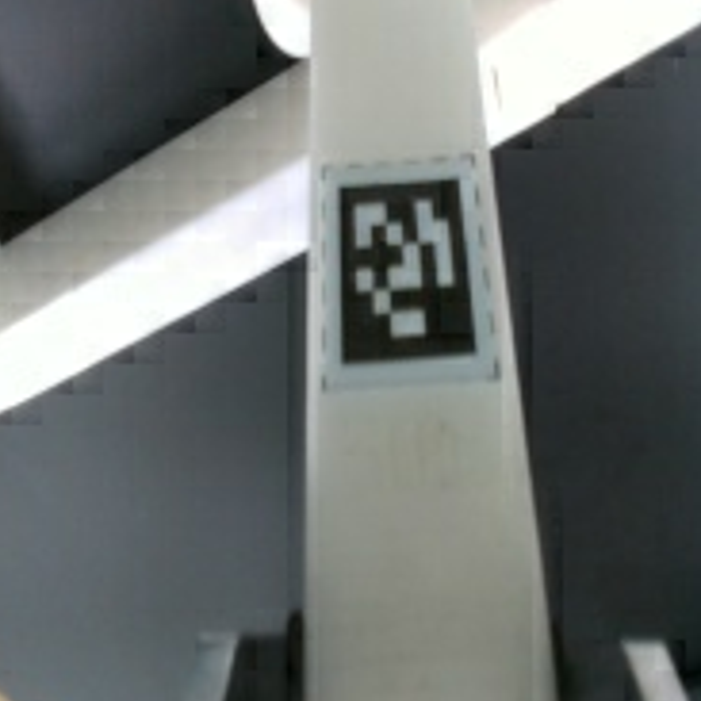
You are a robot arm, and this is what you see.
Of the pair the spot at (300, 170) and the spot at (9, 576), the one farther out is the spot at (9, 576).
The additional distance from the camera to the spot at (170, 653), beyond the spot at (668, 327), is 4.9 in.
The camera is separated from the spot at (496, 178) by 9.1 in.
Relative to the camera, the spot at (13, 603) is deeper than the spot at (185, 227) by 6.4 in.
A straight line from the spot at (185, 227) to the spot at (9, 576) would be 8.7 in long.
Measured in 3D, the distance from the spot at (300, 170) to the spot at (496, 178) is 3.3 in.
